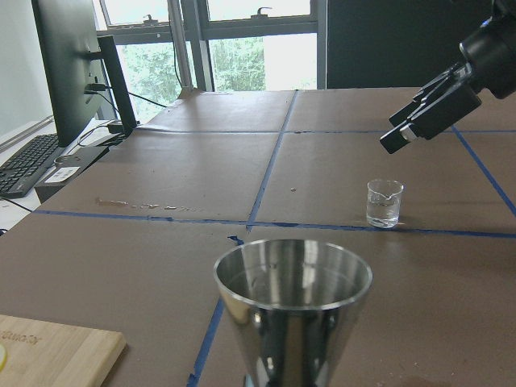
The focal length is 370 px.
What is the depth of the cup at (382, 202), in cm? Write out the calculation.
Actual size ≈ 4.6 cm
Edge pixels: (367, 202), (400, 204)
Apparent size = √((400 − 367)² + (204 − 202)²) = 33 px
Distance from the camera = focal length × actual size / apparent size = 370 × 4.6 / 33 = 51.6 cm
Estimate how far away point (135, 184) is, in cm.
73.6
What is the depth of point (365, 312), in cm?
41.8
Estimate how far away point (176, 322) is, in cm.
42.6
